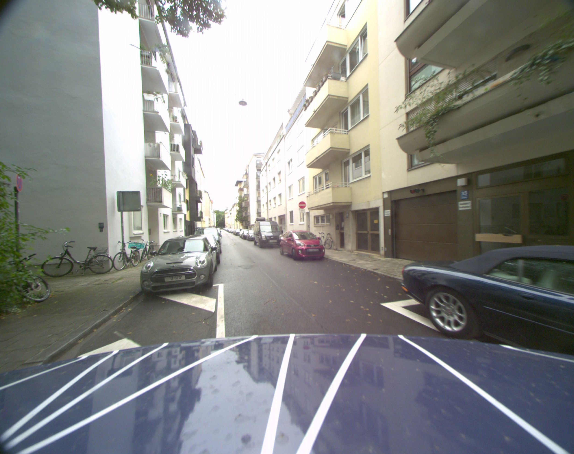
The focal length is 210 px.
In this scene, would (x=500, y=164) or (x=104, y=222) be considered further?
(x=104, y=222)

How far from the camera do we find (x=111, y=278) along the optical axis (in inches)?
304

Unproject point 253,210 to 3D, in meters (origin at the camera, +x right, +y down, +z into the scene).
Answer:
(-8.48, -4.33, 54.70)

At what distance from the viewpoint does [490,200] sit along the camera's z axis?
531 centimetres

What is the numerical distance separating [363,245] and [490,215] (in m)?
5.62

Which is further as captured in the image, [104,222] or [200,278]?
[104,222]

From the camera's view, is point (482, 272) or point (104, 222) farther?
point (104, 222)

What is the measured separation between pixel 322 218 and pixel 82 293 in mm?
14271

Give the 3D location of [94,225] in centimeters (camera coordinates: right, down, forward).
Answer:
(-699, -3, 792)

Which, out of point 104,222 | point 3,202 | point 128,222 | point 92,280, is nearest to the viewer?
point 3,202

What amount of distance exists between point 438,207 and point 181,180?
1910cm

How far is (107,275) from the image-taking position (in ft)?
25.9

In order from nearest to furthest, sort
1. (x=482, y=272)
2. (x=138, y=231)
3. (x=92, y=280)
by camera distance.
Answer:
(x=482, y=272)
(x=92, y=280)
(x=138, y=231)

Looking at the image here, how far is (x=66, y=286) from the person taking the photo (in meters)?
6.71

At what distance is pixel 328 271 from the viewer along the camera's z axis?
27.0 ft

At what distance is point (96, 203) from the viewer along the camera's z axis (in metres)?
7.95

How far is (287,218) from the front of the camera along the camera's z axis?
24606mm

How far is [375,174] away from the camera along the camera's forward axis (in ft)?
30.8

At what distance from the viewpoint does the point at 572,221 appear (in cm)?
402

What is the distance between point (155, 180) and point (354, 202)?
1136 cm

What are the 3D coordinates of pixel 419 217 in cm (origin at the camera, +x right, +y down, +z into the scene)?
(493, -35, 764)

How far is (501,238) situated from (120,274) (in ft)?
43.2

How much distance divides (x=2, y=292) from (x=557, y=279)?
789 centimetres
